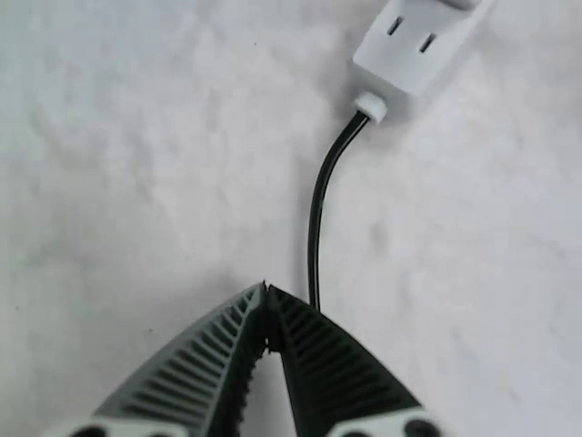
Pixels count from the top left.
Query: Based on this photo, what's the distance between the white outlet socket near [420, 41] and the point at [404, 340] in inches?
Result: 3.5
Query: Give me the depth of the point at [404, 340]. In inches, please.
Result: 4.8
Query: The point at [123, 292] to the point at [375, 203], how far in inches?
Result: 3.4
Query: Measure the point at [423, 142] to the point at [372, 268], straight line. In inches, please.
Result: 1.6
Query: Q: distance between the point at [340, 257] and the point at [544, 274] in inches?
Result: 2.3
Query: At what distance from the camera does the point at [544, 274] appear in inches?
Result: 4.7
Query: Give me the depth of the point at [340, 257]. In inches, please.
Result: 5.1
